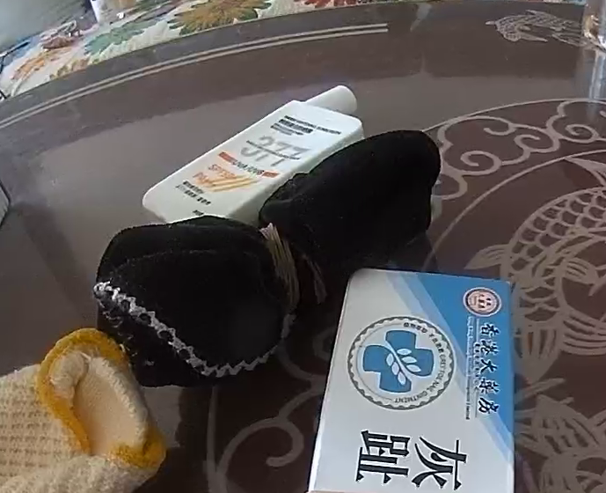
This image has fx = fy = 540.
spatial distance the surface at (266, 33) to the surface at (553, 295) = 32 cm
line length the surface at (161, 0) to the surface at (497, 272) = 95 cm
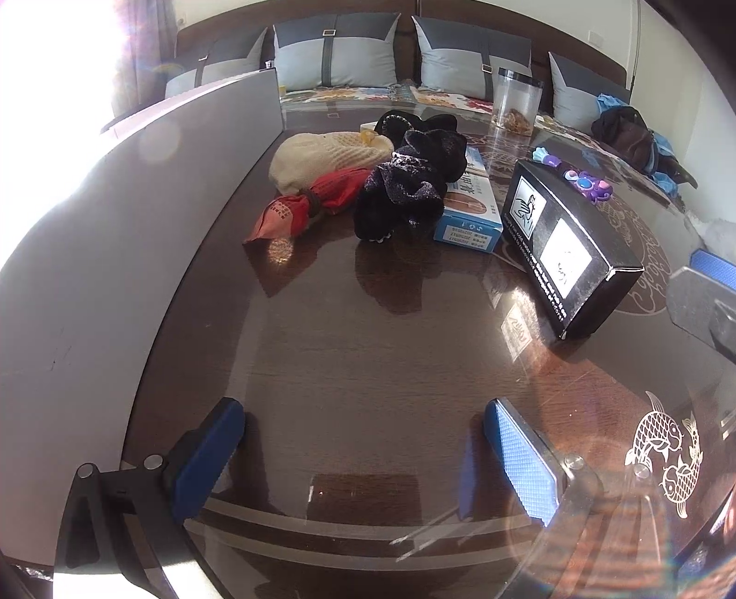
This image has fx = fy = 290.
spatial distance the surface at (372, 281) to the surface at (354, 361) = 5 cm
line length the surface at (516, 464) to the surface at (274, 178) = 23 cm
